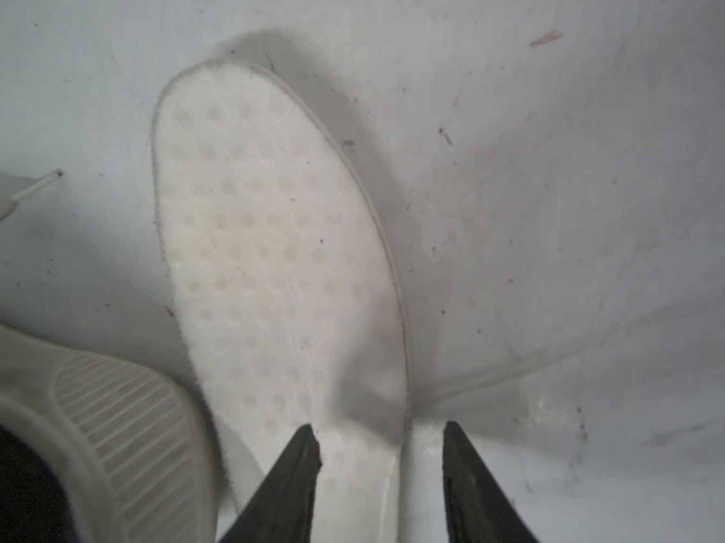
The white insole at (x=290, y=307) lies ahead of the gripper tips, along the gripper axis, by 0.8 in.
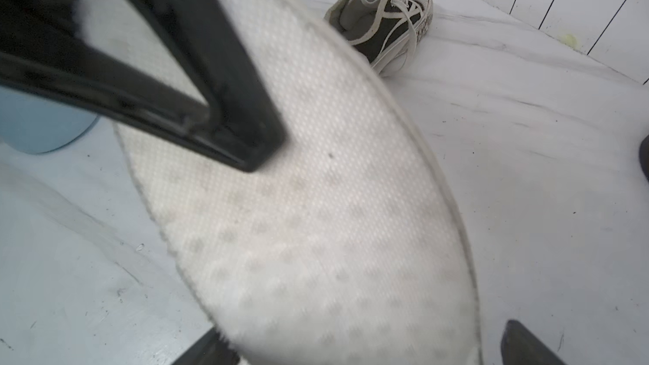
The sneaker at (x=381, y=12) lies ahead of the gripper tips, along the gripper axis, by 12.1 in.
